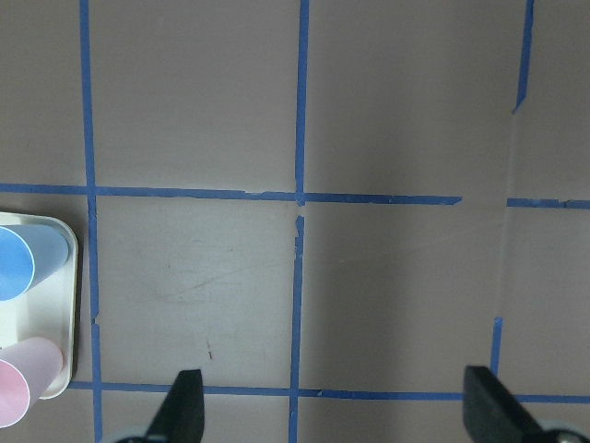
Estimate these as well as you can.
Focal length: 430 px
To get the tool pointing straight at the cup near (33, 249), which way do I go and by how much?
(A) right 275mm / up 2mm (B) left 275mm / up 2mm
B
